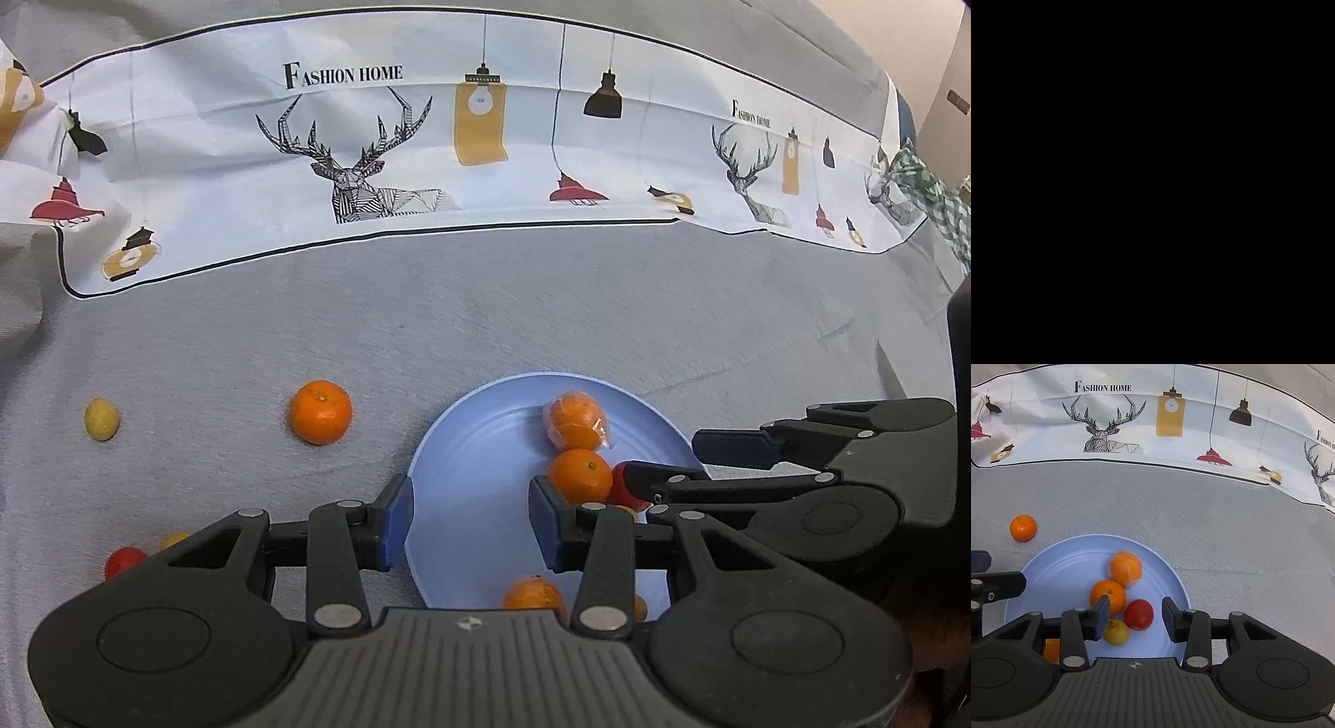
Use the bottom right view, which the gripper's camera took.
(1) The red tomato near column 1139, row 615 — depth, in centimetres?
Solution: 20.3 cm
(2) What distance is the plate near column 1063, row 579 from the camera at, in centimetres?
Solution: 23.3 cm
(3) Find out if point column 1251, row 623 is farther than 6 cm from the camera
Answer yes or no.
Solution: yes
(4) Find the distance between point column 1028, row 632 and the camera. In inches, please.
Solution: 2.6 in
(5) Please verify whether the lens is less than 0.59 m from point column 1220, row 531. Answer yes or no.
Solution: yes
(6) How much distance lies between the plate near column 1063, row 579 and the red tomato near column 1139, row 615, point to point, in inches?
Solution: 4.0 in
